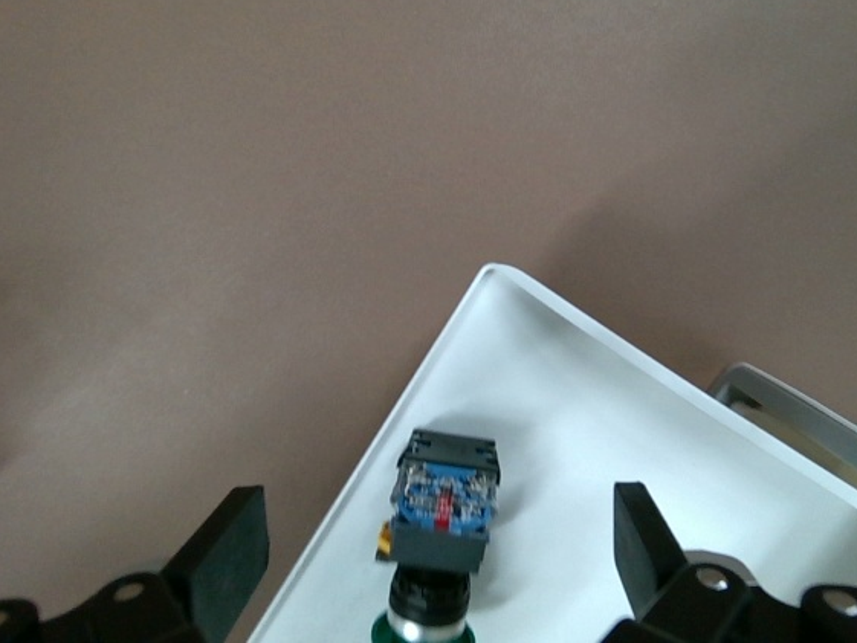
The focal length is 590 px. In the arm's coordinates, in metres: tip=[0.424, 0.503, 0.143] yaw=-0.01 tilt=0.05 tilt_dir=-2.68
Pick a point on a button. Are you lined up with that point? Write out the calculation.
Button: pixel (439, 513)
Where the gripper would land: (455, 416)
Gap right in the picture ≈ -0.005 m
Gap up in the picture ≈ -0.028 m
Picture right, in the arm's axes = (cos(yaw), sin(yaw)) = (cos(-0.01), sin(-0.01)) = (1.000, -0.010)
Picture up, in the arm's axes = (-sin(yaw), cos(yaw)) = (0.010, 1.000)
Move = gap right × picture right + gap up × picture up = -0.005 × (1.000, -0.010) + (-0.028) × (0.010, 1.000) = (-0.005, -0.028) m
New position = tip + move = (0.424, 0.503) + (-0.005, -0.028) = (0.419, 0.475) m
Length of the move = √((-0.005)² + (-0.028)²) = 0.028 m
Lined up (within 0.02 m)? 0.028 ≥ 0.02, so no
